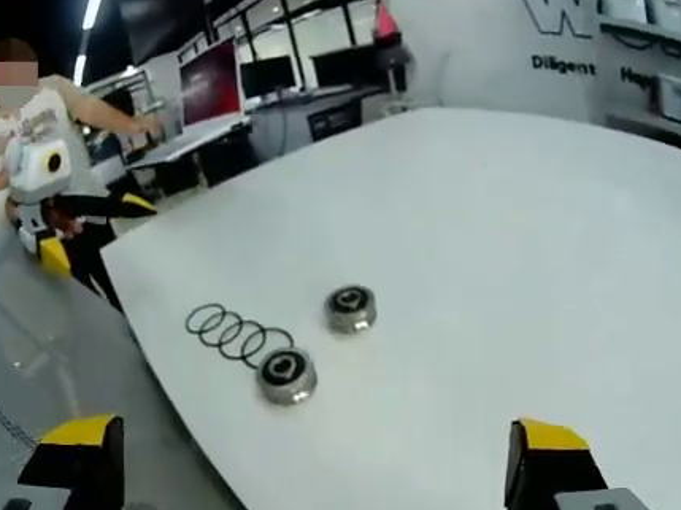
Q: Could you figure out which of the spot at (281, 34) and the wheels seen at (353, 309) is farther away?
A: Checking the spot at (281, 34) against the wheels seen at (353, 309), the farther from the camera turns out to be the spot at (281, 34).
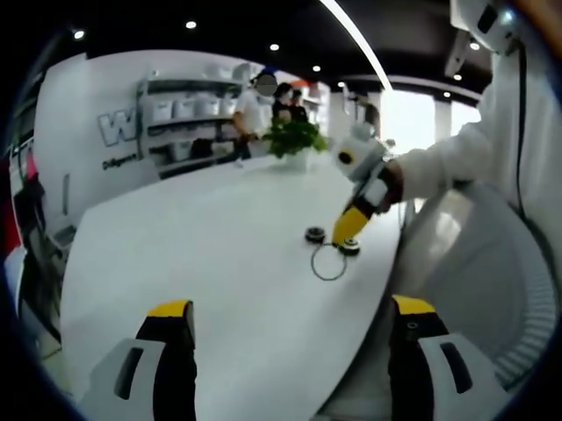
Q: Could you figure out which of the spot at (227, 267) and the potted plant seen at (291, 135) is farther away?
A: Checking the spot at (227, 267) against the potted plant seen at (291, 135), the farther from the camera turns out to be the potted plant seen at (291, 135).
